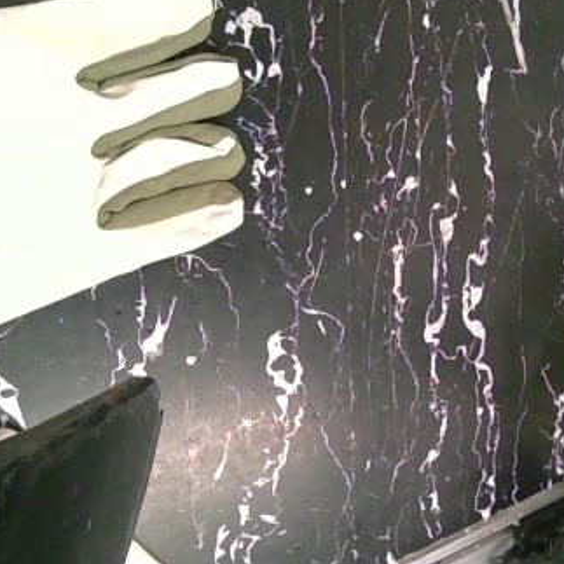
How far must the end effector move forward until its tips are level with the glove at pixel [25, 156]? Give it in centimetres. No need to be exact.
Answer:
About 17 centimetres.
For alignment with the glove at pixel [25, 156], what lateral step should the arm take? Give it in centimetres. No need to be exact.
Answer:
Around 16 centimetres left.
